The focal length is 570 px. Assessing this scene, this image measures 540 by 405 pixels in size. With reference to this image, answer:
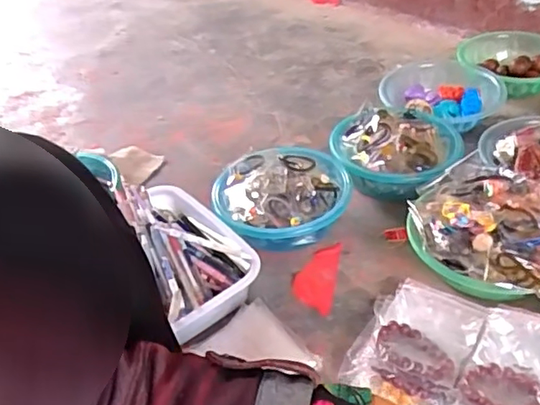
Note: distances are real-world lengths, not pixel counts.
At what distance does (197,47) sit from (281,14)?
0.34m

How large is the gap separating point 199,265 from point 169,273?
4.6cm

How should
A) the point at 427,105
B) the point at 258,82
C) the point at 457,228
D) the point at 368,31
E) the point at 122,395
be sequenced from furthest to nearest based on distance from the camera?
the point at 368,31 → the point at 258,82 → the point at 427,105 → the point at 457,228 → the point at 122,395

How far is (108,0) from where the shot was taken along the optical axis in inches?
81.05

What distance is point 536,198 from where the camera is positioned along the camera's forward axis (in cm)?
82.9

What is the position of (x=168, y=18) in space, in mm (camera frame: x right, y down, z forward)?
(-335, -607, 1885)

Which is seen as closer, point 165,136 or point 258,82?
point 165,136

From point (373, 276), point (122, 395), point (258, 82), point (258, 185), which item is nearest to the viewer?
point (122, 395)

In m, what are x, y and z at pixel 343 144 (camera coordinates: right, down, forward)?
(0.135, -0.106, 1.053)

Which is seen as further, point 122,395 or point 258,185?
point 258,185

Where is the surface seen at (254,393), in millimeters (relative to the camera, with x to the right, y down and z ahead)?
(-9, 108, 324)

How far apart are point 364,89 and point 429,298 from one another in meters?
0.68

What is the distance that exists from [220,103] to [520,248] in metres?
0.81

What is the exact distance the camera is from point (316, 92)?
134.6cm

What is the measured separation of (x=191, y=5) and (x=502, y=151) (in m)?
1.38

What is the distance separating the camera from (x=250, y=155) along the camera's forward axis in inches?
39.94

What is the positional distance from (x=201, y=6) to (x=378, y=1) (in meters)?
0.65

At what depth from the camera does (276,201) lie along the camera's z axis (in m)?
0.92

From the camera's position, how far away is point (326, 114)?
1.29m

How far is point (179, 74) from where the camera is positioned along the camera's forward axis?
151.9 cm

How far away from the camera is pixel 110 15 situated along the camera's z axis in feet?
6.67

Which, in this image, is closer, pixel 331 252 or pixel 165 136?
pixel 331 252

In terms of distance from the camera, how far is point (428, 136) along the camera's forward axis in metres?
1.01
